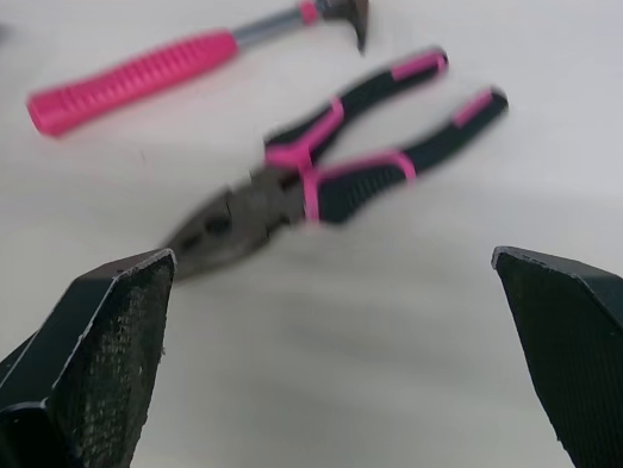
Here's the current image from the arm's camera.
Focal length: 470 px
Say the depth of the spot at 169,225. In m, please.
approximately 0.167m
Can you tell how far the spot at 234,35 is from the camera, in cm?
approximately 22.2cm
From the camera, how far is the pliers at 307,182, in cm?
approximately 16.4cm
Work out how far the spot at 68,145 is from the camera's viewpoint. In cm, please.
approximately 19.4cm
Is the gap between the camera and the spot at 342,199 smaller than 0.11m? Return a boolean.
false
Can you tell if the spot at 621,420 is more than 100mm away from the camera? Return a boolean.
false
